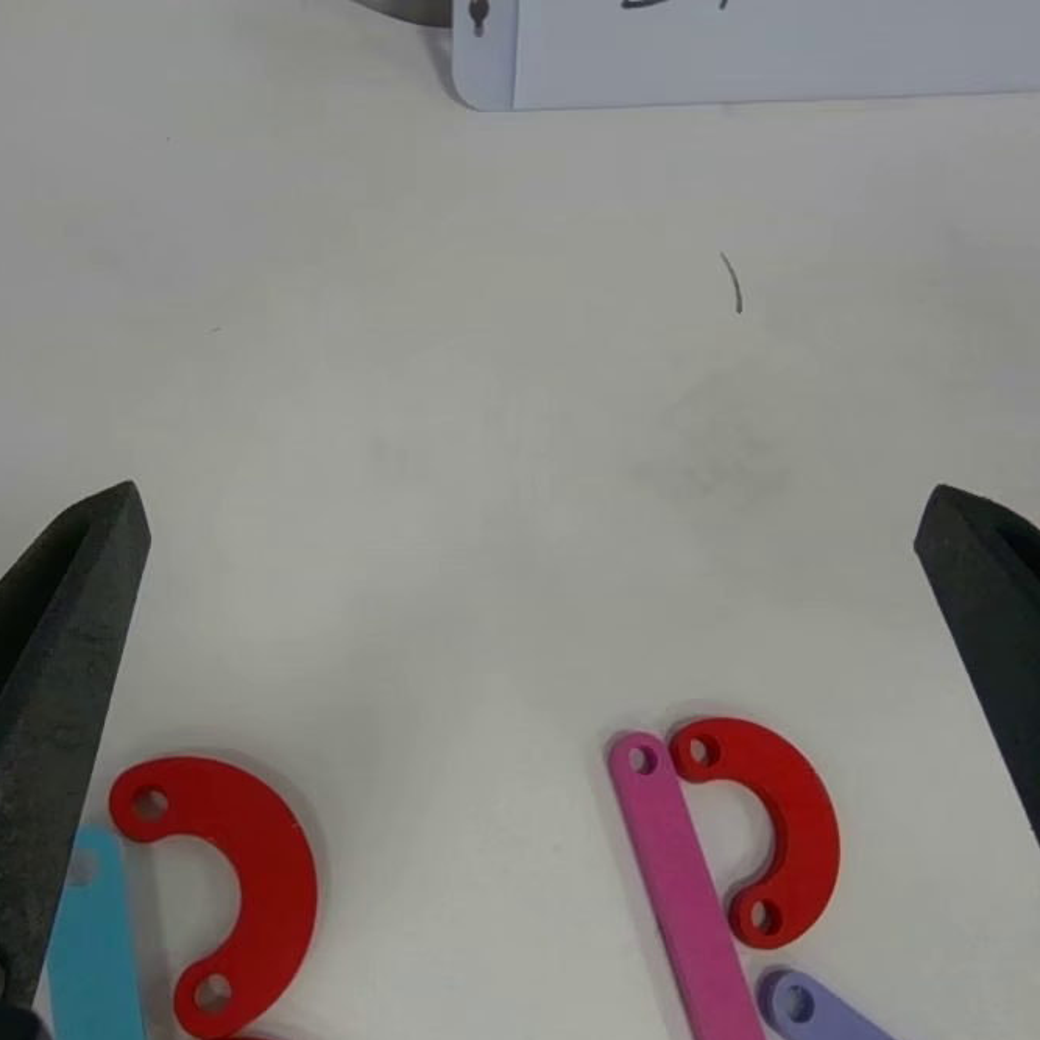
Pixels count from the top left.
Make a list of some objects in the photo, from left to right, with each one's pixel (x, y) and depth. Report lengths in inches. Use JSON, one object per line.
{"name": "red curved plastic piece", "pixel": [262, 841], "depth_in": 10.5}
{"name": "red curved plastic piece", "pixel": [799, 881], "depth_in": 11.7}

